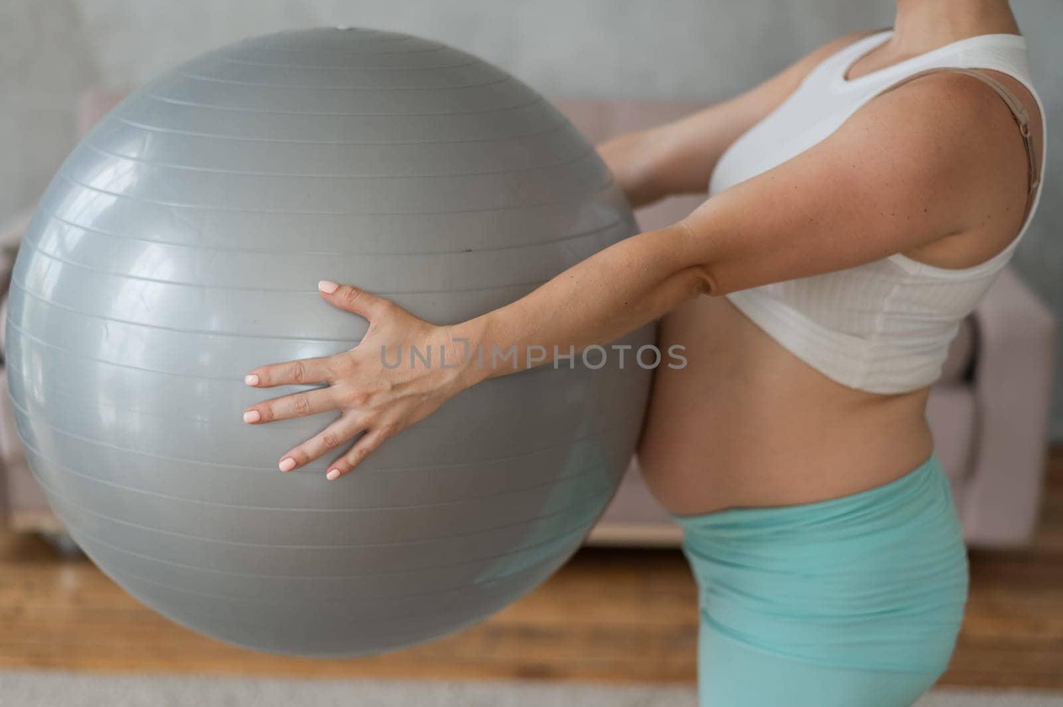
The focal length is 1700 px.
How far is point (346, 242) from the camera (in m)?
1.57
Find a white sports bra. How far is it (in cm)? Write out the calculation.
Location: (891, 290)
Edge pixels: (853, 385), (887, 31)
Apparent span = sqrt((887 - 853)**2 + (385 - 31)**2) = 356 px
Real span ~ 37.5 cm
Depth = focal length * real span / apparent span = 1700 * 37.5 / 356 = 179.1 cm
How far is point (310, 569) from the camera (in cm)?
163.9
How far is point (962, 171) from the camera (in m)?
1.65
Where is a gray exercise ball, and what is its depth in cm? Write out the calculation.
Location: (240, 295)
Edge pixels: (288, 651), (341, 29)
Apparent span = sqrt((341 - 288)**2 + (651 - 29)**2) = 624 px
Real span ~ 59.8 cm
Depth = focal length * real span / apparent span = 1700 * 59.8 / 624 = 162.9 cm
